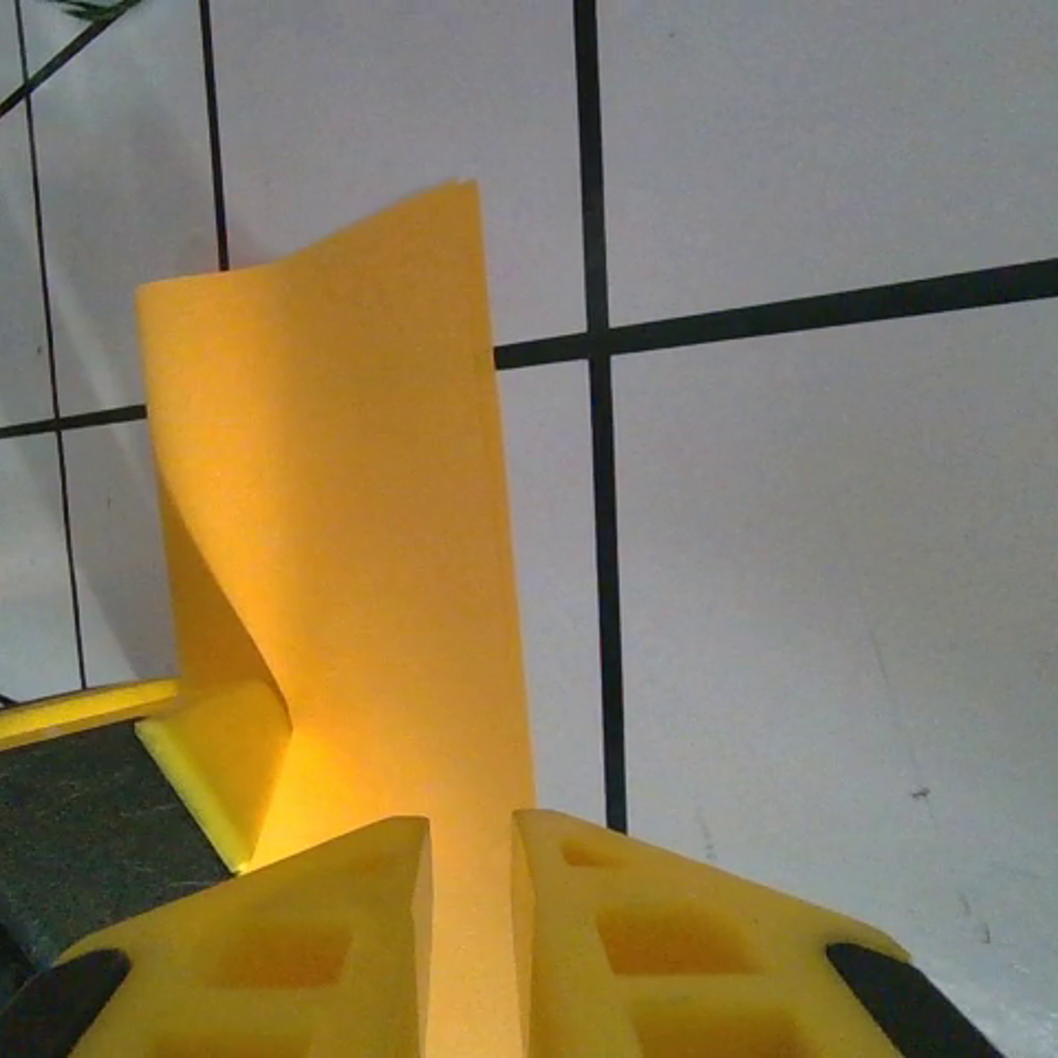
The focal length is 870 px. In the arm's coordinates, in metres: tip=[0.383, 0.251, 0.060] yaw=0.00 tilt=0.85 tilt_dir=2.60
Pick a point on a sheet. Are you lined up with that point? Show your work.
Sheet: pixel (362, 510)
Going straight down, the gripper lands at: (692, 755)
Gap right in the picture ≈ -0.069 m
Gap up in the picture ≈ 0.035 m
Picture right, in the arm's axes = (cos(yaw), sin(yaw)) = (cos(0.00), sin(0.00)) = (1.000, 0.000)
Picture up, in the arm's axes = (-sin(yaw), cos(yaw)) = (0.000, 1.000)
Move = gap right × picture right + gap up × picture up = -0.069 × (1.000, 0.000) + 0.035 × (0.000, 1.000) = (-0.069, 0.035) m
Target = tip + move = (0.383, 0.251) + (-0.069, 0.035) = (0.314, 0.286) m
Length of the move = √((-0.069)² + 0.035²) = 0.077 m
Lined up (within 0.02 m)? 0.077 ≥ 0.02, so no
